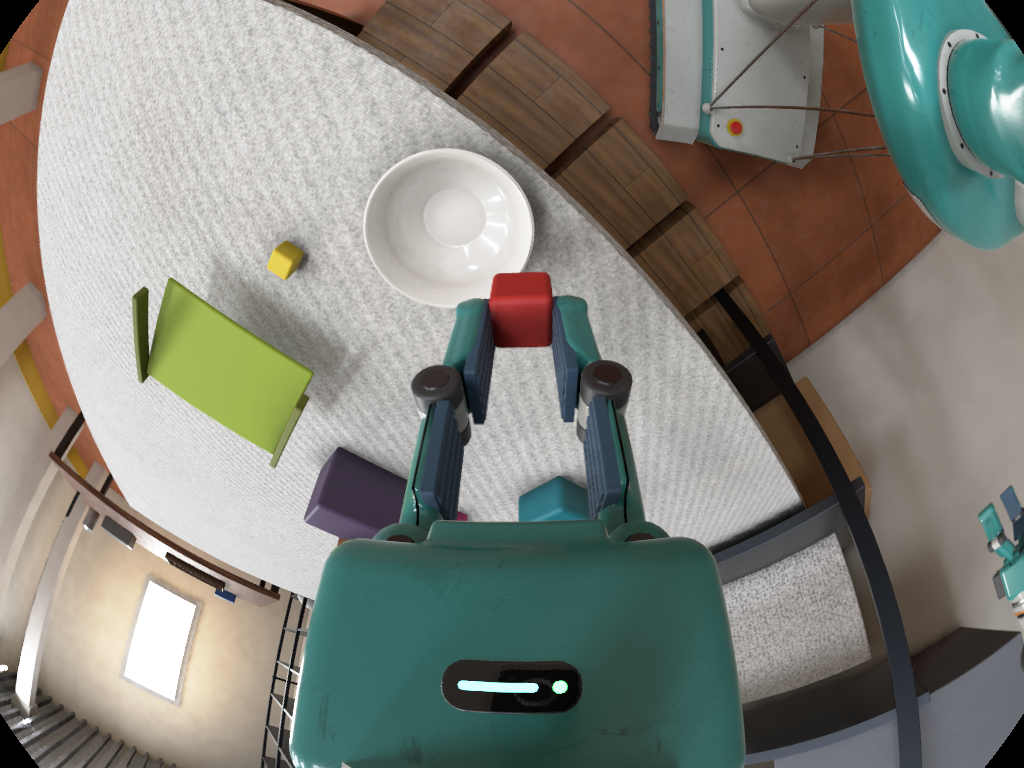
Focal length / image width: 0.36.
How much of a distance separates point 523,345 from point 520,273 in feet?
0.098

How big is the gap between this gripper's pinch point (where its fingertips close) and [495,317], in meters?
0.014

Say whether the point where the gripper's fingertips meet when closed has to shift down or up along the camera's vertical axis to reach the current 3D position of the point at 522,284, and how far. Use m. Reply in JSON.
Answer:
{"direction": "up", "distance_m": 0.024}

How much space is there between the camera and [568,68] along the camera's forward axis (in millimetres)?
660

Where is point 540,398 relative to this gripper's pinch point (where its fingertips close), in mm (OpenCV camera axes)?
(27, 31, 267)

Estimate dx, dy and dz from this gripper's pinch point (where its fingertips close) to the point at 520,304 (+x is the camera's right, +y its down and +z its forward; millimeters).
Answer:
(-1, -14, -4)

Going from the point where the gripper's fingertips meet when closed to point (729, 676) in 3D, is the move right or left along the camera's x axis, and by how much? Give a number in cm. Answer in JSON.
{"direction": "right", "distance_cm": 2.8}

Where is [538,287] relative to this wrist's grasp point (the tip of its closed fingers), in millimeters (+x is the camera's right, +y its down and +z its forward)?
(6, -22, -1)

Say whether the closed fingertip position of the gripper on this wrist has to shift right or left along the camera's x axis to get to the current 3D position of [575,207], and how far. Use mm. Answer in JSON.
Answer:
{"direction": "right", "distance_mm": 46}

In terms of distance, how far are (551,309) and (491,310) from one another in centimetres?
2.2

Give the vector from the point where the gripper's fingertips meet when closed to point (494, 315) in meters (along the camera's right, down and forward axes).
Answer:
(-0.010, -0.011, 0.000)

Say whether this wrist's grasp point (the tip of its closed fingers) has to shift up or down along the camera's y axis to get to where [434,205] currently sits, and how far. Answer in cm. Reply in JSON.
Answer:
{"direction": "up", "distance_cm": 12.1}

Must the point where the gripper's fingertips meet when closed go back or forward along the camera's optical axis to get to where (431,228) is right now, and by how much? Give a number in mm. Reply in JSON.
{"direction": "forward", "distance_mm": 130}

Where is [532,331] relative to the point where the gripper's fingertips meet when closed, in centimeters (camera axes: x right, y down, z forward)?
(0.4, -0.5, 0.4)

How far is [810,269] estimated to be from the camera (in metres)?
1.061

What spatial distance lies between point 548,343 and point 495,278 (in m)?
0.034

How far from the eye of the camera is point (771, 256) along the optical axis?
1052 millimetres

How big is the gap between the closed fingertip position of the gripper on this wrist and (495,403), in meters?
0.277

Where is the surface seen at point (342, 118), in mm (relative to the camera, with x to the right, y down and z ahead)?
(-127, -200, 205)

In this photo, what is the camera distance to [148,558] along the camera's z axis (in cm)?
339.1
